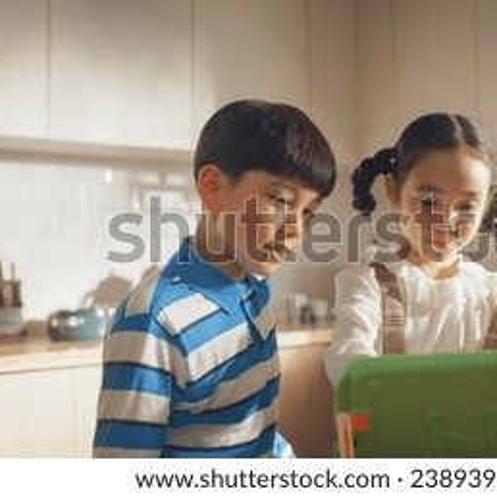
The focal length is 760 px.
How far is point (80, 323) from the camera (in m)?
1.830
